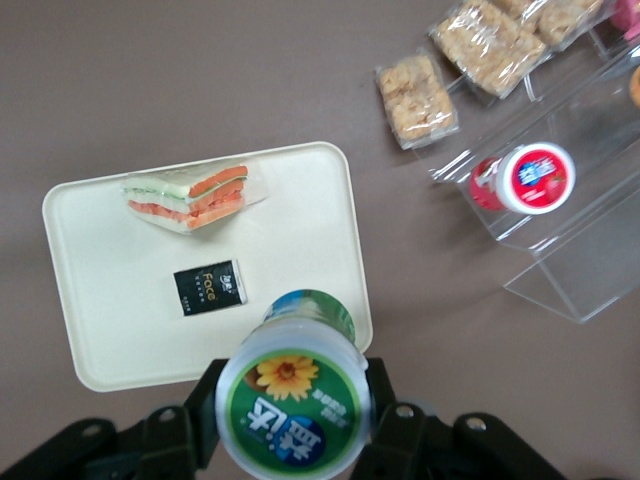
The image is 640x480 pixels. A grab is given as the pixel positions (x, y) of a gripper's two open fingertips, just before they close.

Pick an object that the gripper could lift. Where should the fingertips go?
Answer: [[376, 110], [451, 91]]

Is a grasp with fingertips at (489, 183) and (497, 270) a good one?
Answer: No

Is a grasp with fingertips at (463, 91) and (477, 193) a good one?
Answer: No

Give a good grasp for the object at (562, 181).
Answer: [[514, 137], [525, 226]]

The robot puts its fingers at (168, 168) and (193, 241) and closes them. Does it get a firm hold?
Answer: Yes

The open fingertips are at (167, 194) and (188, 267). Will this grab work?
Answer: No

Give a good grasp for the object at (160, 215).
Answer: [[168, 165], [192, 243]]

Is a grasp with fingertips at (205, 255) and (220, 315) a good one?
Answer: Yes

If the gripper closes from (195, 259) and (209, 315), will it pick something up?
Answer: Yes

